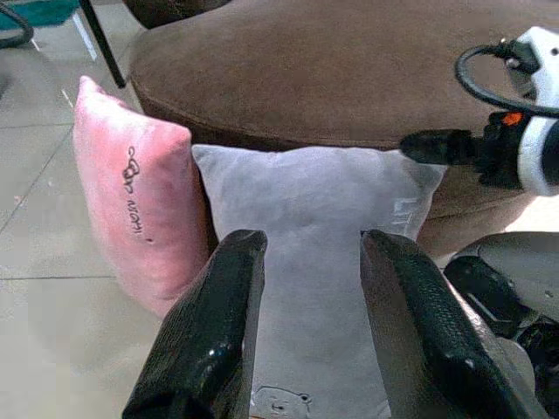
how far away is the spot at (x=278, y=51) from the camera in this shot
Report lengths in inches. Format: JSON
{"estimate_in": 16.5}
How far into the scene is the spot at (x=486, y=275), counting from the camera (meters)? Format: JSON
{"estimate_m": 0.343}
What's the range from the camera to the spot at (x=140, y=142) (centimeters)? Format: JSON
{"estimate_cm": 41.1}
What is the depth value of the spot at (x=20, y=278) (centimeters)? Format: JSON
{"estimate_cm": 72.0}
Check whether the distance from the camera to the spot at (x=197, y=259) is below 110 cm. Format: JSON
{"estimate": true}
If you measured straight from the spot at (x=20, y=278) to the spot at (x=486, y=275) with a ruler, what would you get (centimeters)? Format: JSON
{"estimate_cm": 83.1}
